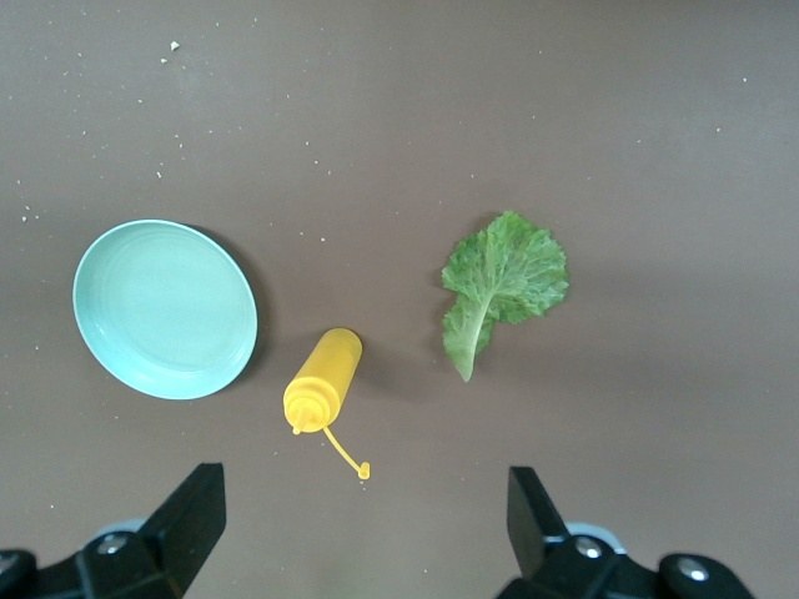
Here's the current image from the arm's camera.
In a horizontally flipped copy of this photo, which side would the yellow squeeze bottle at (x=315, y=396) be on compared with the green lettuce leaf, right or left?
(A) right (B) left
(A)
After swapping the positions of the yellow squeeze bottle at (x=315, y=396) and the green lettuce leaf in an editor, which side of the yellow squeeze bottle at (x=315, y=396) is the green lettuce leaf on, right or left?
(A) right (B) left
(B)
Cropping away the upper part of the picture bit by bit, which of the yellow squeeze bottle at (x=315, y=396) or the green lettuce leaf is the last to remain?
(A) the green lettuce leaf (B) the yellow squeeze bottle
(B)
Someone directly behind the camera, looking where it looks, wants to face the mint-green plate at (x=162, y=300). Should they turn right or left?
(A) right (B) left
(B)
